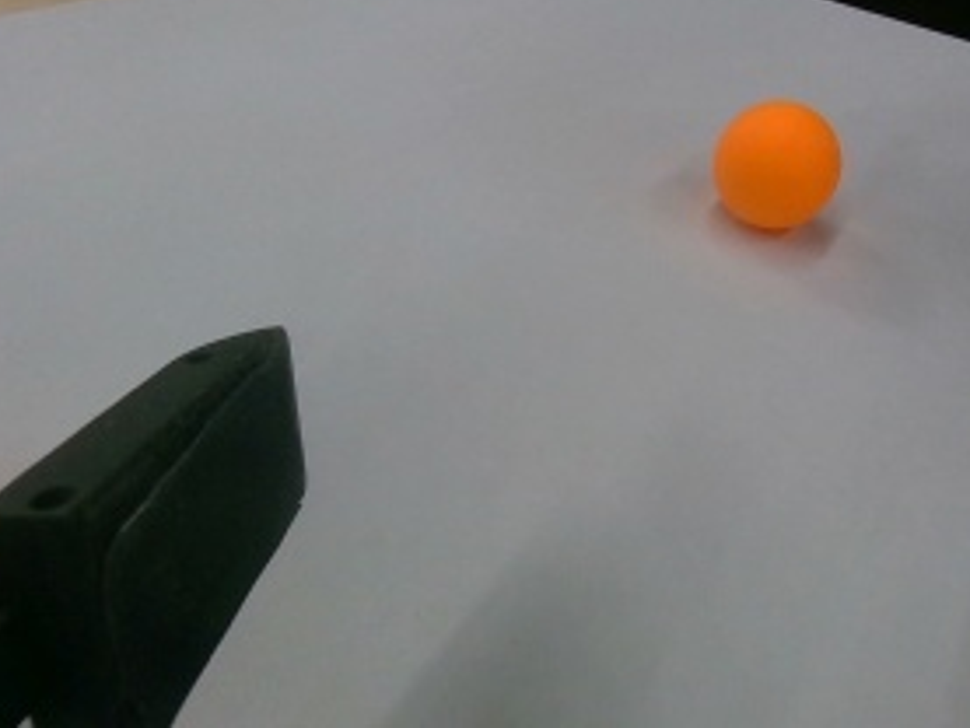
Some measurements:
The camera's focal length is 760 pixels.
How wide should I open the fingers to get around the orange ping-pong ball at (x=779, y=155)?
3.7 centimeters
